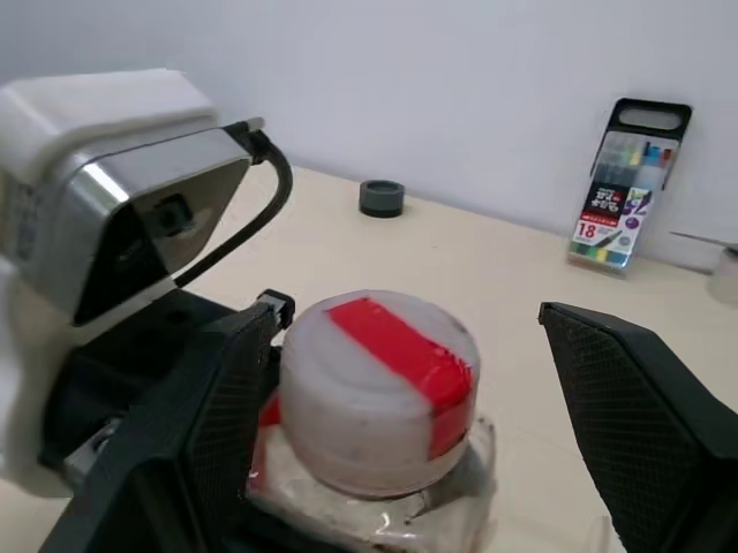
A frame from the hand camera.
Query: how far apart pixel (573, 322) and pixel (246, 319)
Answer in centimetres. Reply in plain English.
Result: Pixel (573, 322) and pixel (246, 319) are 6.5 cm apart.
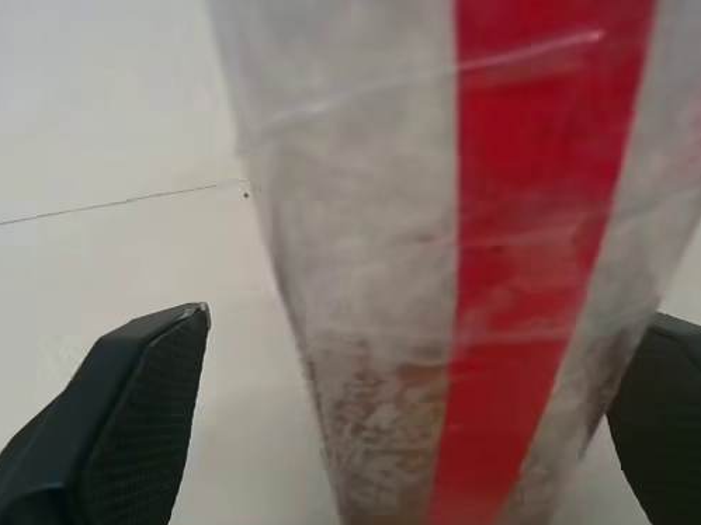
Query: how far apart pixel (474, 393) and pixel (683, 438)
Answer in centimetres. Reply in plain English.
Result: Pixel (474, 393) and pixel (683, 438) are 3.0 cm apart.
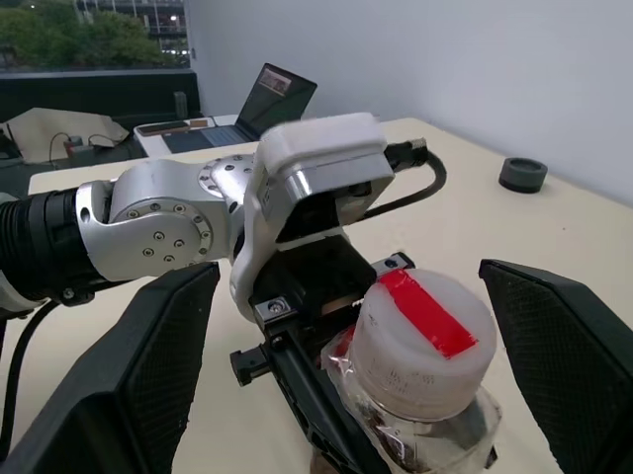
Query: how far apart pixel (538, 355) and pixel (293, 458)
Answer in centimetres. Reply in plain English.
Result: Pixel (538, 355) and pixel (293, 458) are 22.4 cm apart.
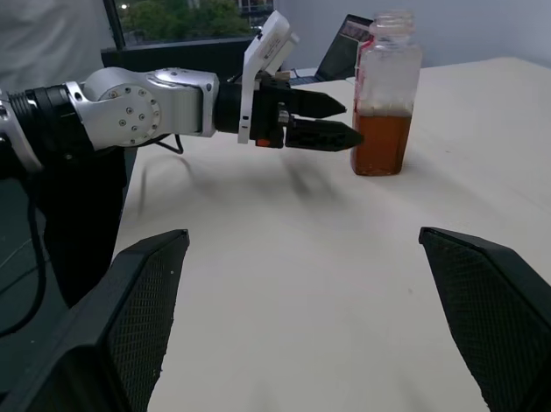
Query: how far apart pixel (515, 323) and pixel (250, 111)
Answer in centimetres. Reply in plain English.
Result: Pixel (515, 323) and pixel (250, 111) are 29.0 cm apart.
